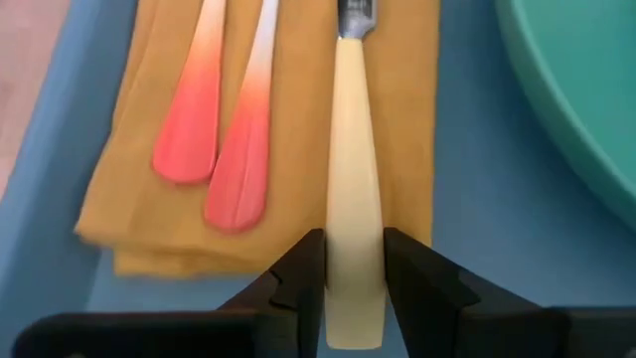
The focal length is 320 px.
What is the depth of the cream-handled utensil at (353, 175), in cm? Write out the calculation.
Actual size ≈ 1.6 cm
Edge pixels: (328, 175), (377, 175)
Size in the image = 377 - 328 = 49 px
Depth = focal length × actual size / size in the image = 320 × 1.6 / 49 = 10.4 cm
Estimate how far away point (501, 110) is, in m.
0.127
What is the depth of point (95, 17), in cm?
11.4
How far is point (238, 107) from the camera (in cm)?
11.7
